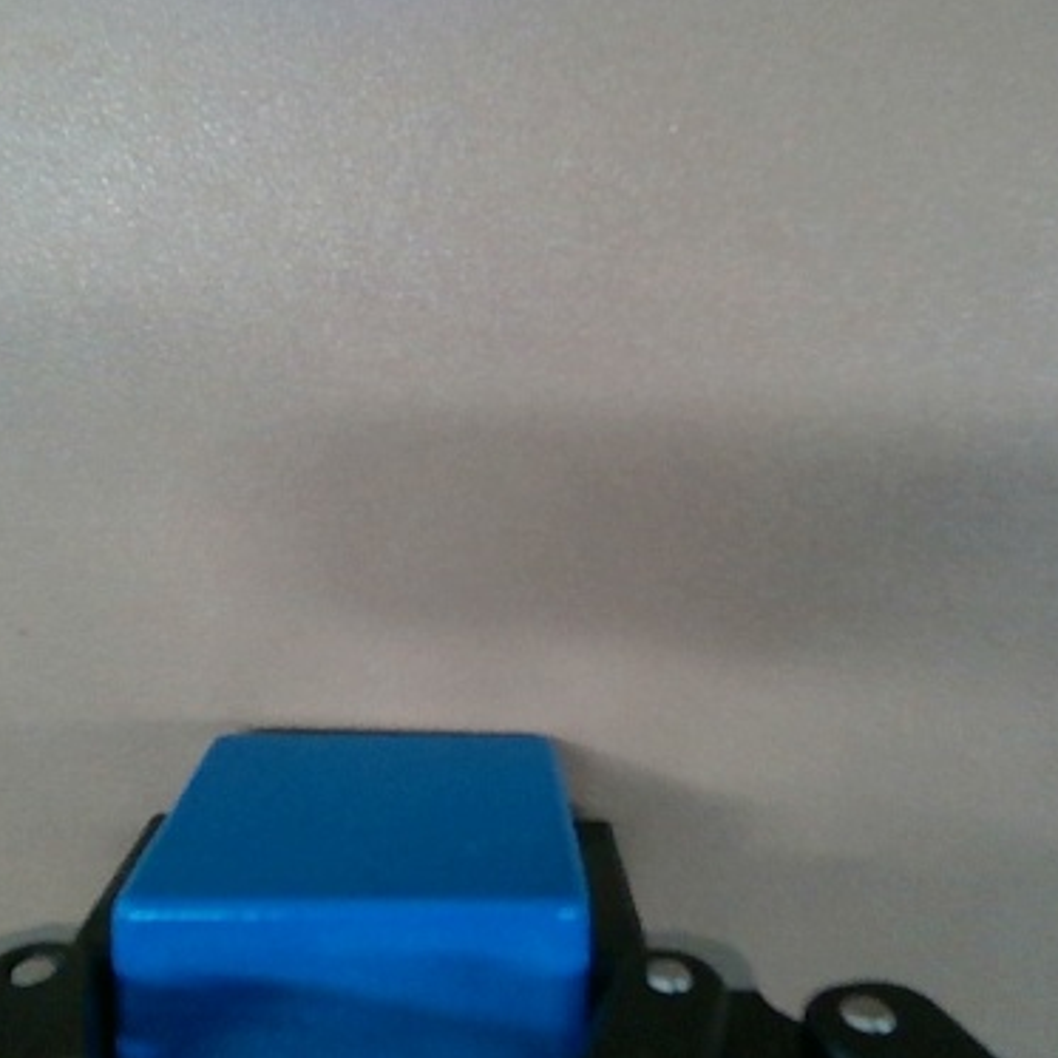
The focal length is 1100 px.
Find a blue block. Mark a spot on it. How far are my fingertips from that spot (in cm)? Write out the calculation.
Where the fingertips would meet: at (388, 880), depth: about 16.4 cm
Blue block: at (355, 937), depth: about 11.1 cm
Ahead = object depth - fingertip depth = 11.1 - 16.4 = -5.3 cm
Right of the fingertips: about 0.0 cm
Down from the fingertips: about -1.4 cm
Total distance = sqrt(ahead^2 + right^2 + down^2) = sqrt((-5.3)^2 + 0.0^2 + (-1.4)^2) = 5.5 cm
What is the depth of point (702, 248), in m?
0.144
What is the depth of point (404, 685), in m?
0.154
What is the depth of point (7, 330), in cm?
15.3
